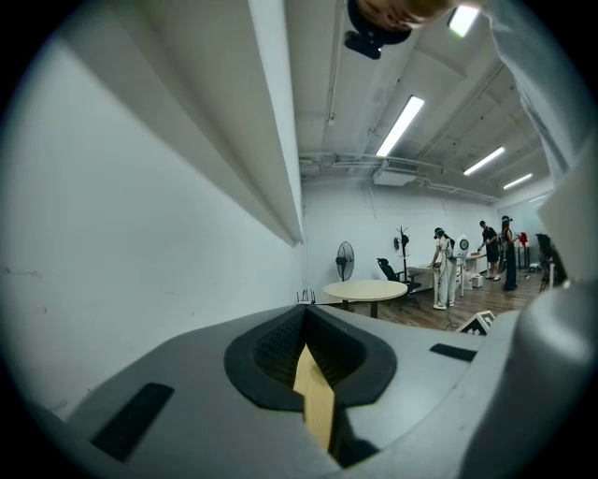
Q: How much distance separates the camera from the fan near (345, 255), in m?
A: About 2.914 meters from the camera.
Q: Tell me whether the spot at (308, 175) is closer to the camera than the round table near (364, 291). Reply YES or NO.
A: NO
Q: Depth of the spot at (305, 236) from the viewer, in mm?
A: Roughly 3341 millimeters from the viewpoint.
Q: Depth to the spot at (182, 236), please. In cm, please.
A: I'd say 21.4 centimeters.
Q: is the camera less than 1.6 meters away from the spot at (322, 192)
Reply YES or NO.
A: NO
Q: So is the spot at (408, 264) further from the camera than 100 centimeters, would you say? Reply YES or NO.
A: YES
